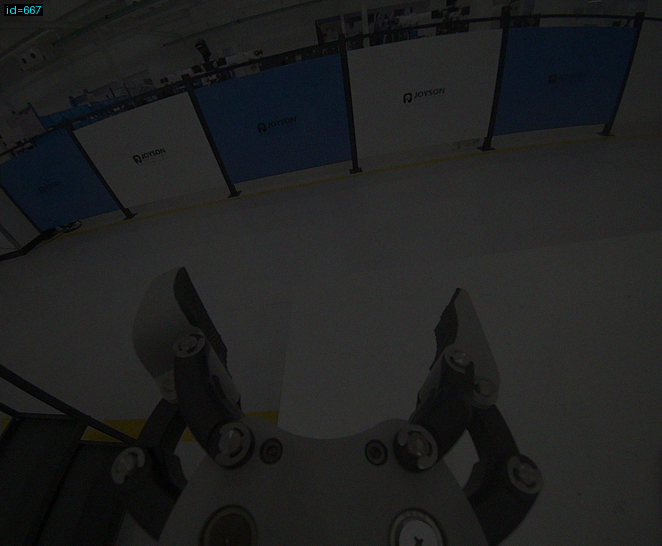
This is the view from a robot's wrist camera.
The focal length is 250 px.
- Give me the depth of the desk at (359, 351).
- 0.38 m
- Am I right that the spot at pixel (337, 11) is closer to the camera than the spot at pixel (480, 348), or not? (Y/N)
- N
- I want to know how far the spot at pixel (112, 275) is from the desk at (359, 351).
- 2.45 m
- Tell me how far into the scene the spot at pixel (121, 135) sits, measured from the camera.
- 2.40 m
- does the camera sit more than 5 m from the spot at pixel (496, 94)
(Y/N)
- N
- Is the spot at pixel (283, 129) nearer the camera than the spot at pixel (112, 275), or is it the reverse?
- the spot at pixel (112, 275)
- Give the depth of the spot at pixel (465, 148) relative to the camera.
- 2.63 m
